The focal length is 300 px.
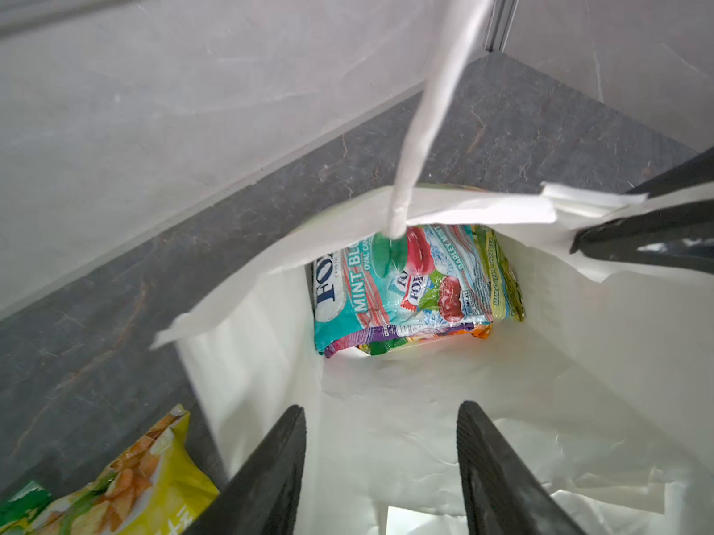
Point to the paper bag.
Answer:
[603, 347]

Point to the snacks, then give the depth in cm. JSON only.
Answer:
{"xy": [421, 301], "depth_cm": 24.1}

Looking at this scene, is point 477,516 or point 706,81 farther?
point 706,81

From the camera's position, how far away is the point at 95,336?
35.7 centimetres

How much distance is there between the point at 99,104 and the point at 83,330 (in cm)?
22.8

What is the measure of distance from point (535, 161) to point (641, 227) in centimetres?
43.7

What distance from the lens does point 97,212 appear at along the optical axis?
391 mm

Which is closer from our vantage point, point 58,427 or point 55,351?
point 58,427

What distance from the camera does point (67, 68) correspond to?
29.6cm

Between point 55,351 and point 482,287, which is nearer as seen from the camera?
point 482,287

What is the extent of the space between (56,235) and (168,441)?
28.8cm

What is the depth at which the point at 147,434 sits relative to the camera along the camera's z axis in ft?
0.900

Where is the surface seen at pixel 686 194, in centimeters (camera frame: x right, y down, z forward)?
(9.0, -1.9, 7.4)

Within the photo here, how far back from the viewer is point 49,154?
33.1cm

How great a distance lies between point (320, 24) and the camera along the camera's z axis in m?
0.402

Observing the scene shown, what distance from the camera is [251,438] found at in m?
0.115

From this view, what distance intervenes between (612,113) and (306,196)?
55.8 cm

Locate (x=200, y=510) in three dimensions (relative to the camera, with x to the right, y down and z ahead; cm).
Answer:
(-11.4, 16.7, 24.0)

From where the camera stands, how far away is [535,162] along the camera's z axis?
444 mm
